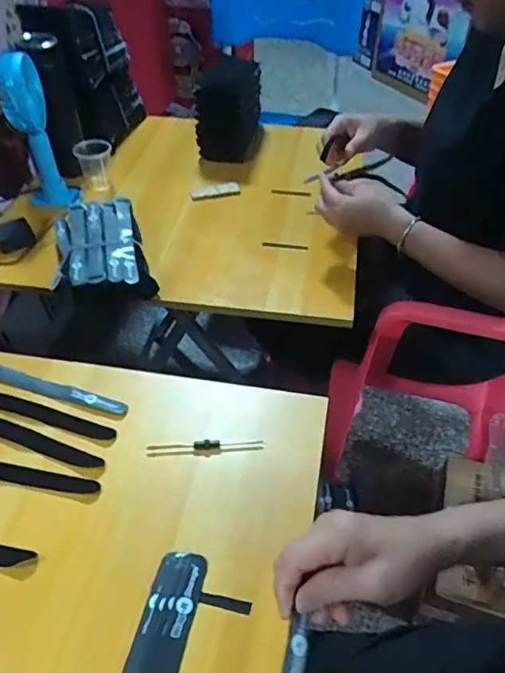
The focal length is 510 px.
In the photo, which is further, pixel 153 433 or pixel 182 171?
pixel 182 171

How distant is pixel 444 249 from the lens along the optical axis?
682mm

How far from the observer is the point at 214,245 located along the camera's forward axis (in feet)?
2.730

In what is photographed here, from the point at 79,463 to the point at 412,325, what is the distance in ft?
1.605

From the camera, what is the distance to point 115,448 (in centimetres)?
50.8

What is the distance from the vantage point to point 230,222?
863mm

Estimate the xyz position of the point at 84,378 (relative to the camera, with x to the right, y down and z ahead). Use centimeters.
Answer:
(-18.9, 4.9, 57.6)

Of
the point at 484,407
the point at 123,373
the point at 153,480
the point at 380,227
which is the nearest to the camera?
the point at 153,480

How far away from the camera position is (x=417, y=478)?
44.40 inches

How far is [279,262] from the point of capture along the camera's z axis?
78.8 centimetres

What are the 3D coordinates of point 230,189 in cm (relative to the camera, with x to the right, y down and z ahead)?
(-3.7, -25.6, 92.9)

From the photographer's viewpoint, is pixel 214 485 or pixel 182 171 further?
pixel 182 171

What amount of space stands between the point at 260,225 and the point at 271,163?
26.1 centimetres

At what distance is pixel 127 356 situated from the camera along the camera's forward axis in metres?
1.393

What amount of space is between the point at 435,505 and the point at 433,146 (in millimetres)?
738

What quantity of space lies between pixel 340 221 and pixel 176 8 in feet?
3.677

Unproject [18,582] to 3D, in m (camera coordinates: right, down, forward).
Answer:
(-0.198, 0.209, 0.418)

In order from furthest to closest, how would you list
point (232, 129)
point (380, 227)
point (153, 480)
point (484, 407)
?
point (232, 129) > point (484, 407) > point (380, 227) > point (153, 480)

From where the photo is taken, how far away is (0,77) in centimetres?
75.9

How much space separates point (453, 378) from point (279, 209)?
41.9 centimetres

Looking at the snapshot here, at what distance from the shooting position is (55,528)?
445 millimetres

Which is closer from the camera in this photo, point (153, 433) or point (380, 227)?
point (153, 433)

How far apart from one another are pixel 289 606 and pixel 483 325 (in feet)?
1.715
